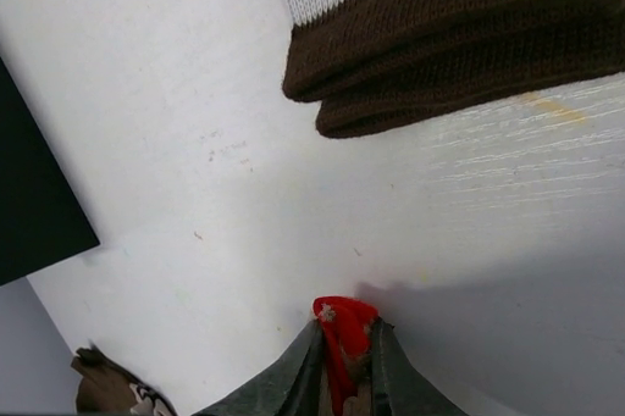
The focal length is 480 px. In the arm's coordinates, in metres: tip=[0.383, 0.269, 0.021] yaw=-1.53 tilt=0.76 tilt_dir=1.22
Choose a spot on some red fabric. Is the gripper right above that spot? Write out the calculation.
Red fabric: pixel (346, 319)
Where the gripper would land: (371, 318)
Error right in the picture ≈ 0.001 m
Error up in the picture ≈ 0.009 m
Picture right, in the arm's axes = (cos(yaw), sin(yaw)) = (cos(-1.53), sin(-1.53)) = (0.041, -0.999)
Picture up, in the arm's axes = (-sin(yaw), cos(yaw)) = (0.999, 0.041)
Move = error right × picture right + error up × picture up = 0.001 × (0.041, -0.999) + 0.009 × (0.999, 0.041) = (0.009, -0.001) m
New position = tip + move = (0.383, 0.269) + (0.009, -0.001) = (0.392, 0.268) m
Distance to move = √(0.009² + (-0.001)²) = 0.009 m
Lined up (within 0.02 m)? 0.009 < 0.02, so yes
